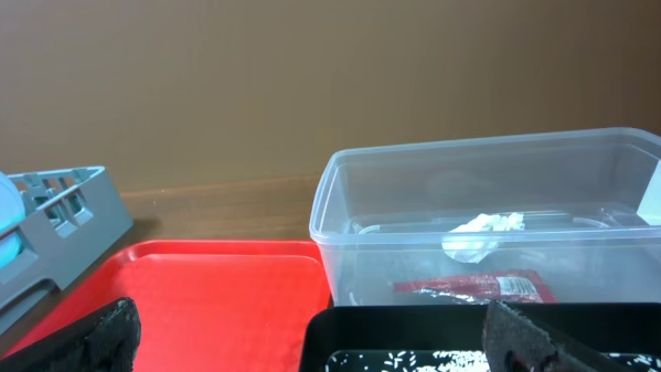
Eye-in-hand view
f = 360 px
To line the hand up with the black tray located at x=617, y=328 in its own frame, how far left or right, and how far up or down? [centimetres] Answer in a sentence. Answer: It's 22.1 centimetres to the right and 12.9 centimetres down in the gripper's frame.
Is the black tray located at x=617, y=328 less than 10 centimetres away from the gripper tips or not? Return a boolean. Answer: False
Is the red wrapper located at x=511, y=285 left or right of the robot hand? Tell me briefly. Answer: It's right for the red wrapper.
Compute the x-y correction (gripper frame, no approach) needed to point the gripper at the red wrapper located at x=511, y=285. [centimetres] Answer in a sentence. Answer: It's 14.8 centimetres to the right and 10.7 centimetres down in the gripper's frame.
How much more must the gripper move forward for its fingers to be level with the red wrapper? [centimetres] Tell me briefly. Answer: Close to 13.9 centimetres.
